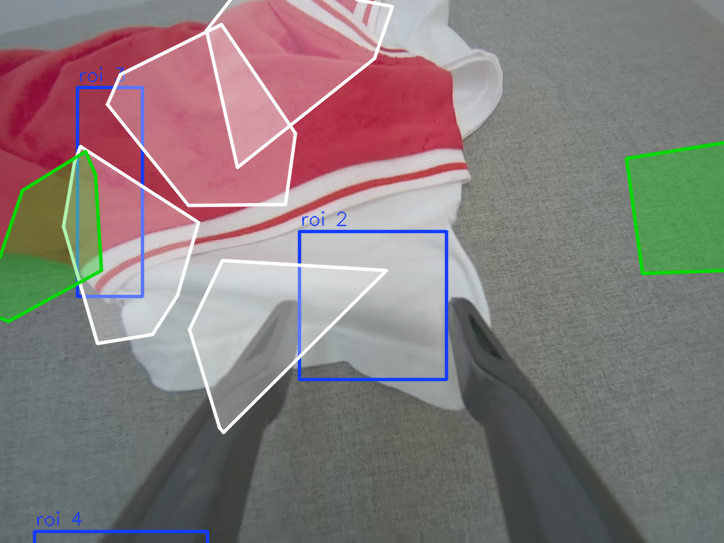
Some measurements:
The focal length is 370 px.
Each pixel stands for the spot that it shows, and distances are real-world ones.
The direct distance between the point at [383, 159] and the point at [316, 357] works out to 8.7 cm.
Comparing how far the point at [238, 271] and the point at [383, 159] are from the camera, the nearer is the point at [238, 271].
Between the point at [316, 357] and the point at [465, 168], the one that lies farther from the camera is the point at [465, 168].
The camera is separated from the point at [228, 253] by 14.7 cm.
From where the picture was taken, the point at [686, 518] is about 10.8 cm away.
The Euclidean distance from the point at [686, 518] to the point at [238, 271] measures 17.8 cm.
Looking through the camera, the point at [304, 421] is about 13.1 cm away.
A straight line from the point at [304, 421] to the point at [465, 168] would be 12.3 cm long.
